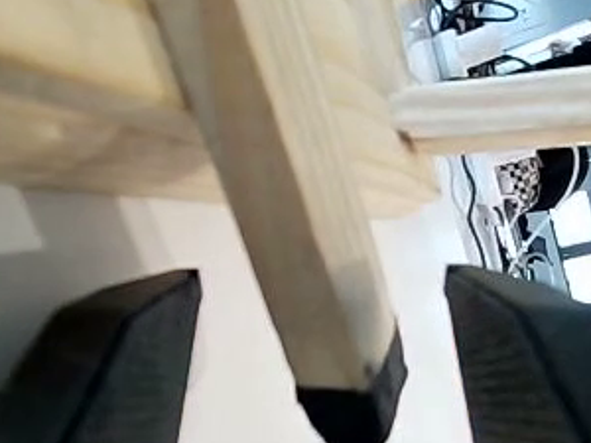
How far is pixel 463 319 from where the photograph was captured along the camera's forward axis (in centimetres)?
8.9

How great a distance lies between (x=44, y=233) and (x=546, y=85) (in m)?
0.153

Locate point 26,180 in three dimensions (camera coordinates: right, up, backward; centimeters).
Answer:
(-3.5, 0.5, -7.9)

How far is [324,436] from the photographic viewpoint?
77mm

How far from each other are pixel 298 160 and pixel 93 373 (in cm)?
3.4

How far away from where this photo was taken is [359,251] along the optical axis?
8.0 cm

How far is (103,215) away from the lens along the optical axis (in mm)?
96

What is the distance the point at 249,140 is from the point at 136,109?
0.013 m

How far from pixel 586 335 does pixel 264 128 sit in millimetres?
43

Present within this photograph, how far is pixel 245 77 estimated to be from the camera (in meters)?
0.069

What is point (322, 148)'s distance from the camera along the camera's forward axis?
78 mm

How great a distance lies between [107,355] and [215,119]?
3.0 cm

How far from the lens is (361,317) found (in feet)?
0.250

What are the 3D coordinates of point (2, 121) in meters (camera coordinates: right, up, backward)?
(-0.030, 0.010, -0.062)

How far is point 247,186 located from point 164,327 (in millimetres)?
26

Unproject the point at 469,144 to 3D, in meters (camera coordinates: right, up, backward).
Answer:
(0.056, 0.024, -0.194)

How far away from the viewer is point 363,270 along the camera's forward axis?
3.14 inches

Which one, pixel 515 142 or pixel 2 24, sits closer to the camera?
pixel 2 24

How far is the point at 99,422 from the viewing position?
2.52 inches
